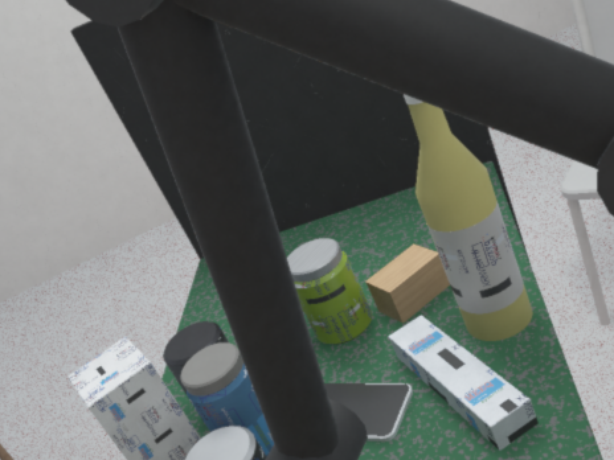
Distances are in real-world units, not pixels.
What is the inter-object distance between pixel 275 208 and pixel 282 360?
0.778m

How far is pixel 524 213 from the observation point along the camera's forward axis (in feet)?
9.158

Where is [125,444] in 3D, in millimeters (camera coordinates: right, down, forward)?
(-172, 203, 716)

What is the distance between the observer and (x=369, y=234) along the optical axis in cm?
114.5

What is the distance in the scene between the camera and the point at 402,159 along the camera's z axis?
1223 millimetres

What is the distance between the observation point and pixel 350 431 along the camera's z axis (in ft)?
1.954

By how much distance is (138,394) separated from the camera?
712mm

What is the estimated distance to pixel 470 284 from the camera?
31.58 inches

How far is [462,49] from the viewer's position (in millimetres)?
363

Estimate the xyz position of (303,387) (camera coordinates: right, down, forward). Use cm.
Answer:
(-0.2, 11.1, 53.3)

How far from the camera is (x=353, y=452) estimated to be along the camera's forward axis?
0.593 m

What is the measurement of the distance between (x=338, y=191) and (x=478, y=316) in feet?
1.577

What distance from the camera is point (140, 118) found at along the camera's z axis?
3.976 ft

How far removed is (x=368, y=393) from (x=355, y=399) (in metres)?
0.016

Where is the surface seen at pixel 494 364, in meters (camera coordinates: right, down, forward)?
(0.200, 0.143, 0.805)
